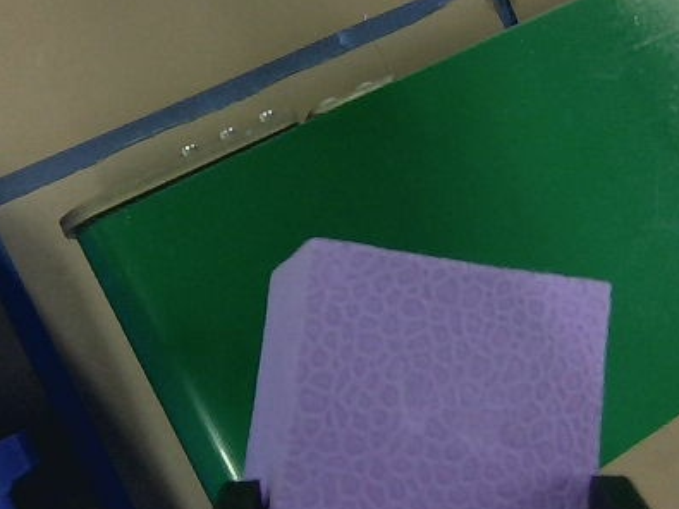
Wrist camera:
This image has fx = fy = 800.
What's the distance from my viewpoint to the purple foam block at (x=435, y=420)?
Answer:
14.4 centimetres
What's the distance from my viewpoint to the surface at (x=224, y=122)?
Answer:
32.6 centimetres
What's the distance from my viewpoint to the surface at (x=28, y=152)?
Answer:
31.0 centimetres
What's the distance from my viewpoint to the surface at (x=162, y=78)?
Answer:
32.3 centimetres
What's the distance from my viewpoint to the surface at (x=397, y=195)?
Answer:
26.3 centimetres
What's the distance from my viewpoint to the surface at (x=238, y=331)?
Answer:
24.6 centimetres
